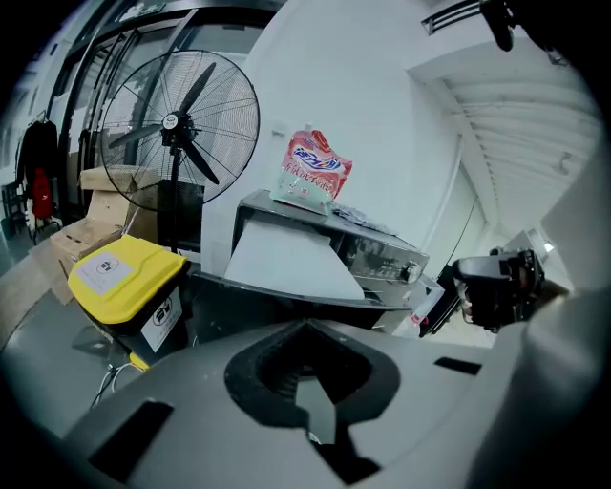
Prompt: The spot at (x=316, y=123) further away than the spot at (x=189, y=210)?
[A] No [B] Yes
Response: [A] No

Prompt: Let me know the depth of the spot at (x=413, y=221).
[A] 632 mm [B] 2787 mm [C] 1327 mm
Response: [C] 1327 mm

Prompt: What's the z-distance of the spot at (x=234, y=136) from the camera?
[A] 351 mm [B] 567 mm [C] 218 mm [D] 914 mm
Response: [B] 567 mm

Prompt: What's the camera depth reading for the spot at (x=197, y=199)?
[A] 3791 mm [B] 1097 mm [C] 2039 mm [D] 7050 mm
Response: [B] 1097 mm

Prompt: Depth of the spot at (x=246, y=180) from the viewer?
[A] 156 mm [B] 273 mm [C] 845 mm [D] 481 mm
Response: [C] 845 mm

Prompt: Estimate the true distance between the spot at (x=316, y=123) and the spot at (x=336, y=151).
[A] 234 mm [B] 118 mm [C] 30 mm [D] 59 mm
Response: [A] 234 mm

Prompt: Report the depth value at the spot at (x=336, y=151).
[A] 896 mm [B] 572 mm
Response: [A] 896 mm

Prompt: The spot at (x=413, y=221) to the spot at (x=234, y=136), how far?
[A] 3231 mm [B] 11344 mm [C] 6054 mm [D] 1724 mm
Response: [D] 1724 mm

